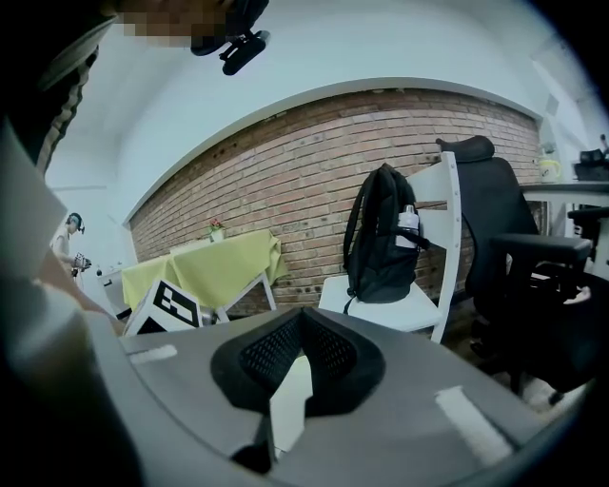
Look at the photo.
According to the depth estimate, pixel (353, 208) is six hundred fifty-four millimetres from the camera.
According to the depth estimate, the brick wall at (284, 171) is seven hundred ninety millimetres from the camera.
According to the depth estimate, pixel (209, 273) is three hundred ninety-eight millimetres from the camera.
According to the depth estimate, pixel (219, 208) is nine hundred thirty-six millimetres from the camera.
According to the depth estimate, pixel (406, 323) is three hundred twenty-two millimetres from the camera.
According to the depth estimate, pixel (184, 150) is seven hundred seventy-five millimetres from the camera.
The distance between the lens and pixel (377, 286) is four hundred thirty millimetres.
